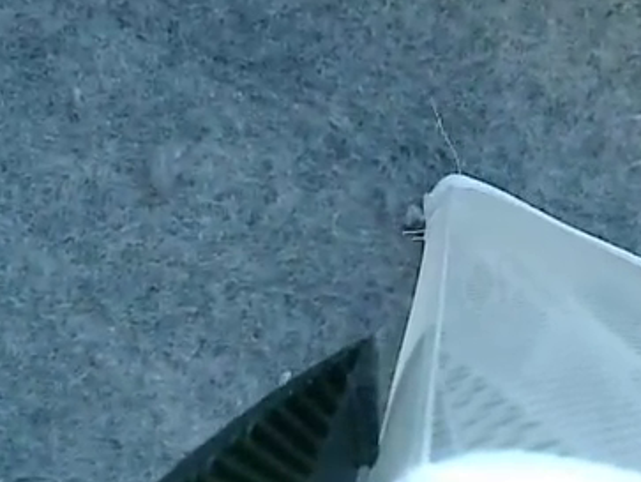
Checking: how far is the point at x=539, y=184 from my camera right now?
10.7 inches
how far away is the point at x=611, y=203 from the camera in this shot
10.6 inches
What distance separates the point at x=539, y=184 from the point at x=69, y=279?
6.5 inches
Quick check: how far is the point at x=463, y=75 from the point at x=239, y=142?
3.2 inches
